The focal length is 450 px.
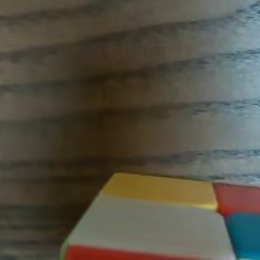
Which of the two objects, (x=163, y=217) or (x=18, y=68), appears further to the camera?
(x=18, y=68)

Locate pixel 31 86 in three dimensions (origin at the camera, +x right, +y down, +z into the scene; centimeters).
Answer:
(-2.4, -1.0, 11.8)

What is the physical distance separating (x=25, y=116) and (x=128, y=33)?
33mm

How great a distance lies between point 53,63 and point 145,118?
2.6 cm

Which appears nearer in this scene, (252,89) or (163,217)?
(163,217)

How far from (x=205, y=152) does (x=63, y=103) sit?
38 mm

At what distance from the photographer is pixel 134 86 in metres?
0.114

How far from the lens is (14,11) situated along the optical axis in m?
0.117

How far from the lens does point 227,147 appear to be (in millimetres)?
112

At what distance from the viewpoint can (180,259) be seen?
0.064 metres

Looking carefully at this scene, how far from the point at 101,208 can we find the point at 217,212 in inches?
0.91

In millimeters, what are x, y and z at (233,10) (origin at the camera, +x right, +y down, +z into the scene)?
(25, -29, 109)

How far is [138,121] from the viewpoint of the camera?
4.53 inches

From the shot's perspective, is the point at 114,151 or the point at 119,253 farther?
the point at 114,151

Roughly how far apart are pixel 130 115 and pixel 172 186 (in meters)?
0.022

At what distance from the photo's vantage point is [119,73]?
0.115 meters

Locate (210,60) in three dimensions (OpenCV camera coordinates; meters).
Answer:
(0.020, -0.017, 0.111)

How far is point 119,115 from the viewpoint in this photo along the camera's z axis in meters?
0.116

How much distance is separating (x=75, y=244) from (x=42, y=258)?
0.059m

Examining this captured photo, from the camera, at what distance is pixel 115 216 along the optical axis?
79 mm

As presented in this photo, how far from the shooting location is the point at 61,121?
11.8cm
